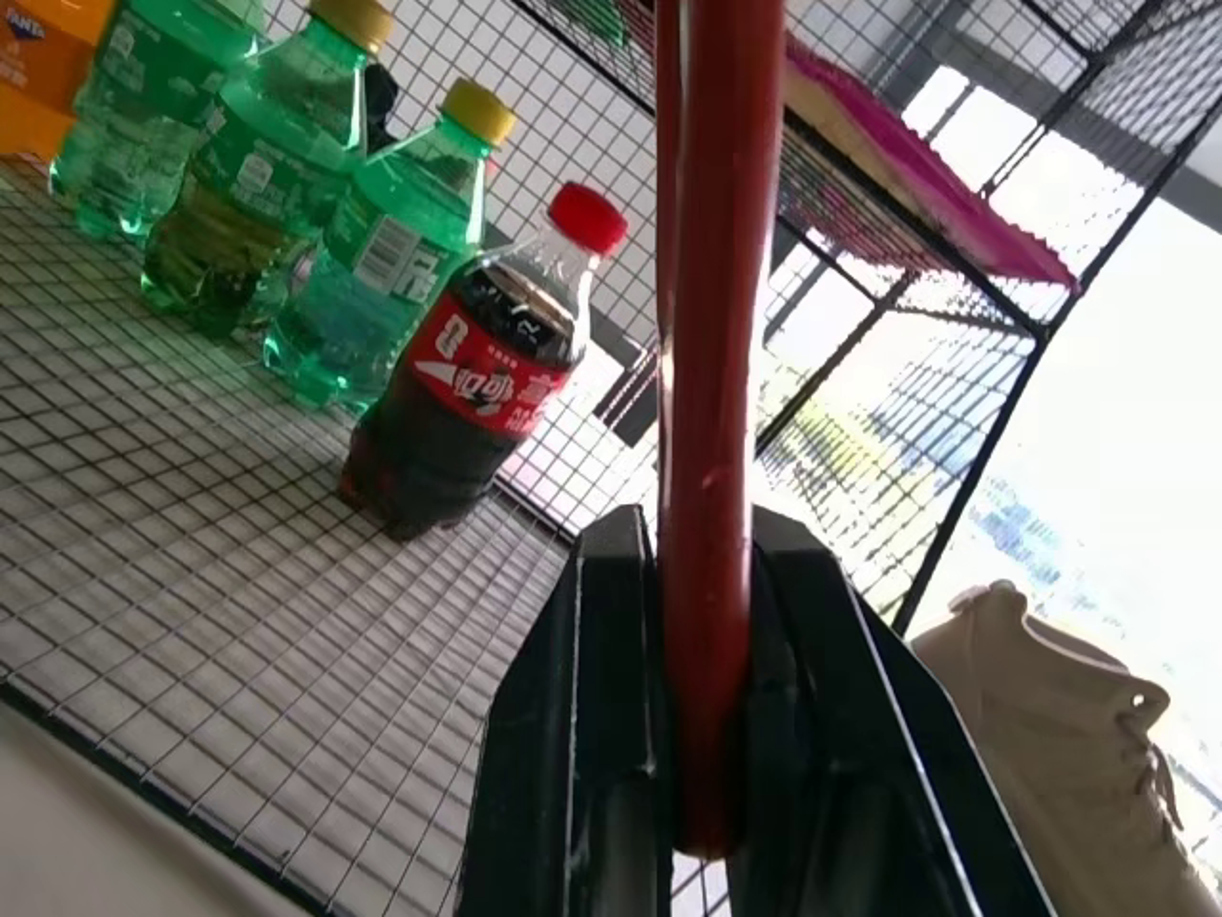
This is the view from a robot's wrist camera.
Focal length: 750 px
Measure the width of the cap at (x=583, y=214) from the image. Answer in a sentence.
Side to side, the width of the cap at (x=583, y=214) is about 19 mm.
